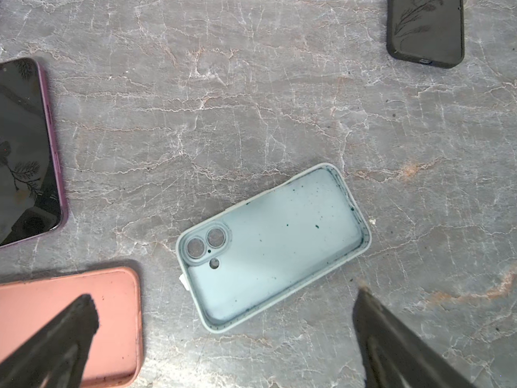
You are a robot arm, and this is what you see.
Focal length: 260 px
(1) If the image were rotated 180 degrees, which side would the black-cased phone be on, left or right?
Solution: left
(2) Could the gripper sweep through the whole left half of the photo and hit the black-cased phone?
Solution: no
